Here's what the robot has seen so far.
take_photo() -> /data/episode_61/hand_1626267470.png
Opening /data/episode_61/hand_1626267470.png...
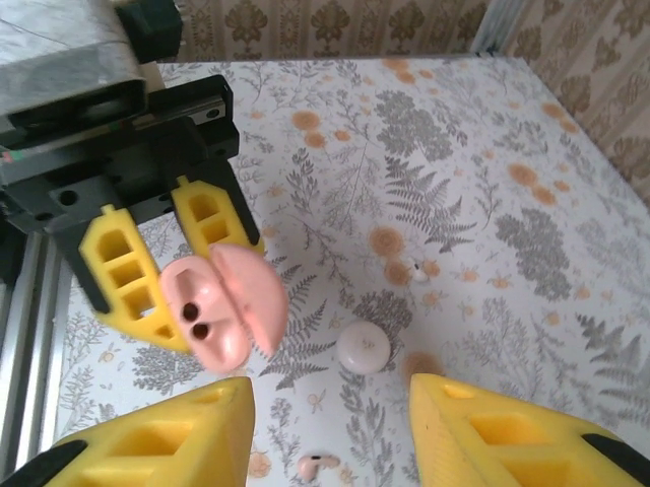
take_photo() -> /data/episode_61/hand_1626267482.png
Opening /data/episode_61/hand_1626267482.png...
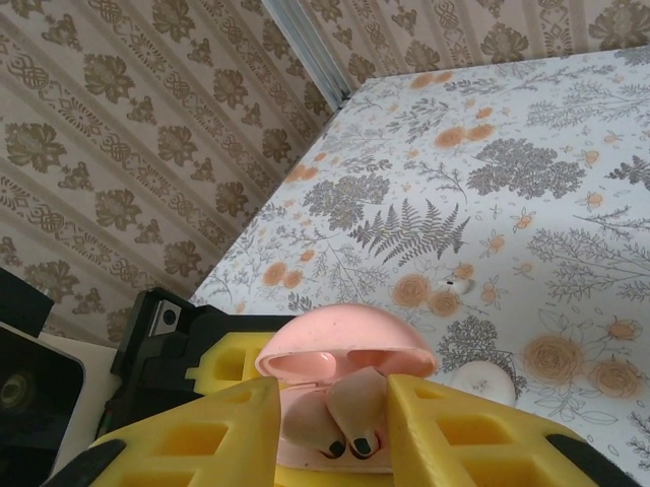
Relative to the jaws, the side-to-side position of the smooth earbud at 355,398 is 0.005 meters right.
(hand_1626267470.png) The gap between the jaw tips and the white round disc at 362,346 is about 0.267 meters.
